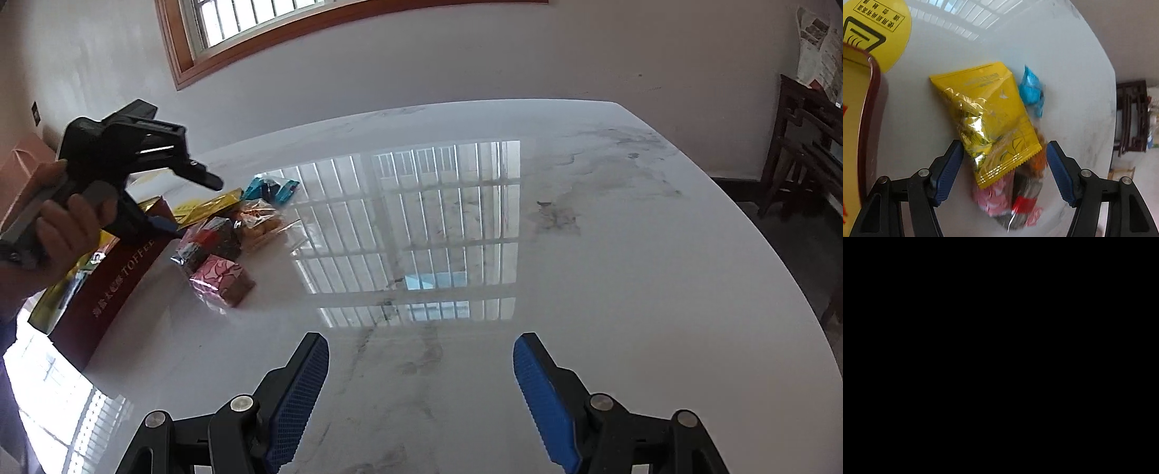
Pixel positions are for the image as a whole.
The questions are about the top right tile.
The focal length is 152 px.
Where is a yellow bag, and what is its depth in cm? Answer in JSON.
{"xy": [993, 108], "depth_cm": 11.9}
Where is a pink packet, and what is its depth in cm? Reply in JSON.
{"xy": [986, 199], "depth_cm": 10.6}
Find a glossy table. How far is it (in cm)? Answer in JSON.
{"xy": [1065, 58], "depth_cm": 24.7}
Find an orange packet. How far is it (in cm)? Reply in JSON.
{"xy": [1039, 162], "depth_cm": 15.4}
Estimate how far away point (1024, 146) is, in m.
0.129
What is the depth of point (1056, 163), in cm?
9.0
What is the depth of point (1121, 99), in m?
1.687
